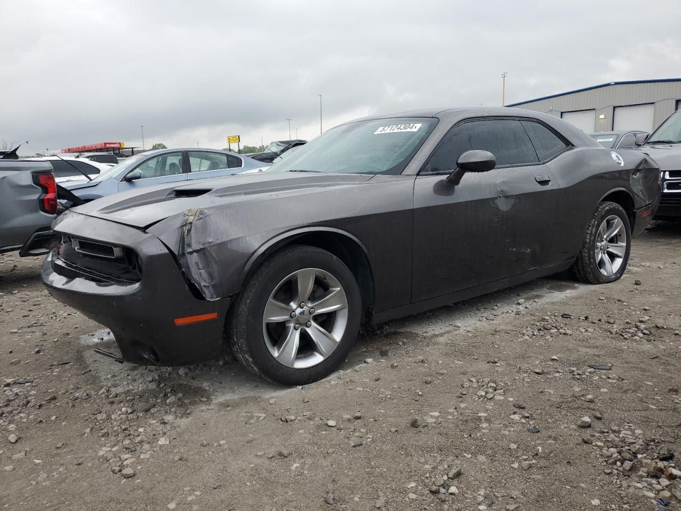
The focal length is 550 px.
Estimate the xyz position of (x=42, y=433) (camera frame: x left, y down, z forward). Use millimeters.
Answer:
(1436, 859, 2660)

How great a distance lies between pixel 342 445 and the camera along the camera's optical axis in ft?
7.98

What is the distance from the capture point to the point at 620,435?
2410 mm

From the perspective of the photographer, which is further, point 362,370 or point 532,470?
point 362,370

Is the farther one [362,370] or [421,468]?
[362,370]

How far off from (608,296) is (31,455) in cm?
422

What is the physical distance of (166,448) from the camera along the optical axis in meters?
2.47

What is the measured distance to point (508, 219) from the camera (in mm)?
3887

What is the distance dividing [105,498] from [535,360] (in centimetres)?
239

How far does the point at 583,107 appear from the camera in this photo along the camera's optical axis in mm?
36406

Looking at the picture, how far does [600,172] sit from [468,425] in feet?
9.92

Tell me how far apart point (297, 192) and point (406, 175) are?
0.78m

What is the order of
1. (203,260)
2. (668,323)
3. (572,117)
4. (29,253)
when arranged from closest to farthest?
(203,260) → (668,323) → (29,253) → (572,117)

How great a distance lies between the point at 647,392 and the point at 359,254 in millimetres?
1671

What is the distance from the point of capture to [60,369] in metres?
3.44

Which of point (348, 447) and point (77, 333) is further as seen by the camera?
point (77, 333)

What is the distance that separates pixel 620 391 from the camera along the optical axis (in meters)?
2.84

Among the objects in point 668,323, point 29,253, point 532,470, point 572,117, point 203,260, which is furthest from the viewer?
point 572,117

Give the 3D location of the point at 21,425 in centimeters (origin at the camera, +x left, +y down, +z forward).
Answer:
(159, 84, 275)

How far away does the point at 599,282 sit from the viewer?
4.93 m

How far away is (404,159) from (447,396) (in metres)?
1.53

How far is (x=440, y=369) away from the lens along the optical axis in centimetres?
319

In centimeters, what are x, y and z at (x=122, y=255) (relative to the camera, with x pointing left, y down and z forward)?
(108, 0, 272)
